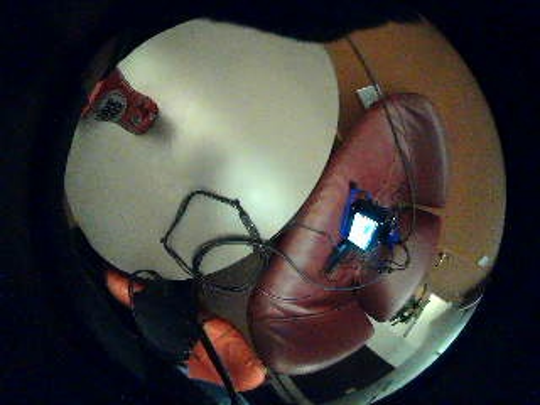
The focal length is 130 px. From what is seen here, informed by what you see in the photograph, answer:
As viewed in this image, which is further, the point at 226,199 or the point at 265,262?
the point at 265,262

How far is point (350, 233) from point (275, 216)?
0.686 feet

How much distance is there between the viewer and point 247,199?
230 mm

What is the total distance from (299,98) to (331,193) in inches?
8.68

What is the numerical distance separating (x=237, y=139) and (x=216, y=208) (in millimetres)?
126

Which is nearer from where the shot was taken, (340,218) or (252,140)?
(252,140)

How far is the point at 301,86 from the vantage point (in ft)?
0.694

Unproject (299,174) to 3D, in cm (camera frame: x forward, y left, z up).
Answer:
(25.6, -5.2, 4.2)

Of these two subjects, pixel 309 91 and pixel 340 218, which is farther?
pixel 340 218

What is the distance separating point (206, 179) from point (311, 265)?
0.309 meters

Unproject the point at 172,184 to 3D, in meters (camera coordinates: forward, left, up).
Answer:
(0.178, 0.170, 0.017)

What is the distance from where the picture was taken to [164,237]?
17.6cm

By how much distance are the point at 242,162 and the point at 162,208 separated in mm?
166

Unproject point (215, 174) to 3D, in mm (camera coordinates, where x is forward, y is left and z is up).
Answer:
(201, 99, 34)

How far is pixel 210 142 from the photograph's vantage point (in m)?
0.186

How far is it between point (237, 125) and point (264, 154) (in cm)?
6.9

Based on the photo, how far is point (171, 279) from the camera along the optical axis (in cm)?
19.9

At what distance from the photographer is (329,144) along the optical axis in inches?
10.52

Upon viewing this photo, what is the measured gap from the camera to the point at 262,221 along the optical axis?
0.825 ft

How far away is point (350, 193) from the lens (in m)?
0.289

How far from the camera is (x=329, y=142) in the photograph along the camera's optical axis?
266mm
